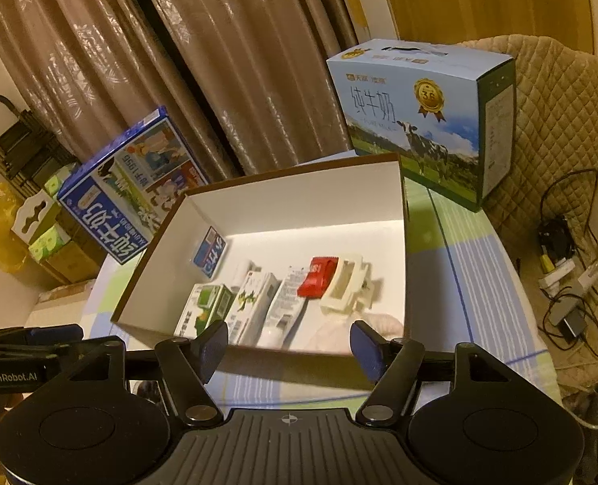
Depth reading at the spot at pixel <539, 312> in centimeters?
51.5 centimeters
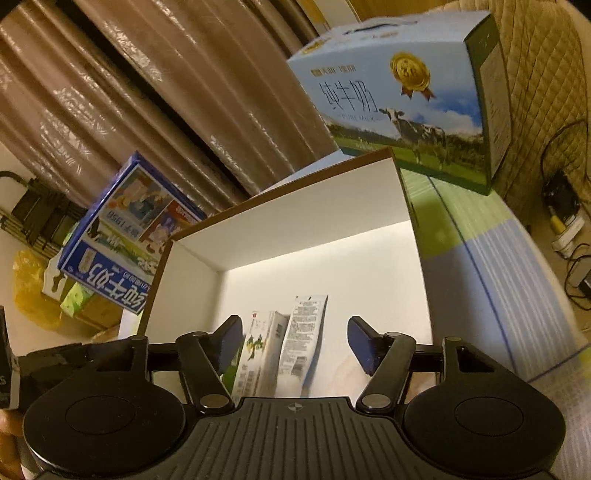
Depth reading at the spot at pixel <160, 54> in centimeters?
90.1 centimeters
